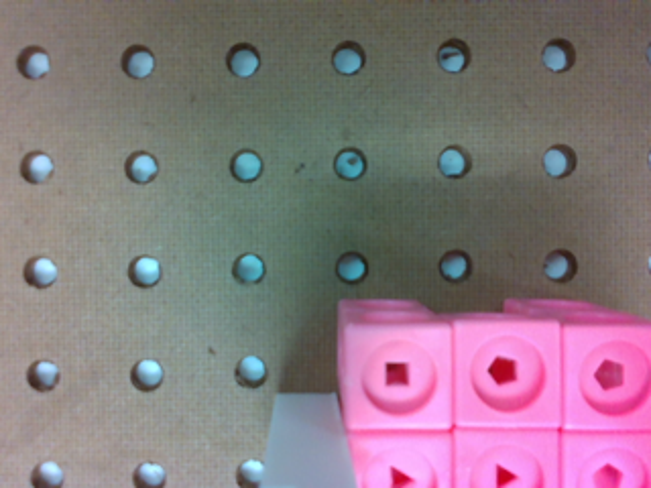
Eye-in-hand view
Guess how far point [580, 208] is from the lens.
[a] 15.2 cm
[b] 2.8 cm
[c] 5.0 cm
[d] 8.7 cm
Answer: [a]
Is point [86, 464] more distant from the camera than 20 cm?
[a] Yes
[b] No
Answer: [b]
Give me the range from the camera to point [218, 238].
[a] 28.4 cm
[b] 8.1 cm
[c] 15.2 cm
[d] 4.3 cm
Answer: [c]
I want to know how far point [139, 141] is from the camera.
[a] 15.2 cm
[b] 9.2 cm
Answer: [a]
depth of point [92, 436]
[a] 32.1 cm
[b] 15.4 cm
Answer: [b]
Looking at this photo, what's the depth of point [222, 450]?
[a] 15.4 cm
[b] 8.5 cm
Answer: [a]
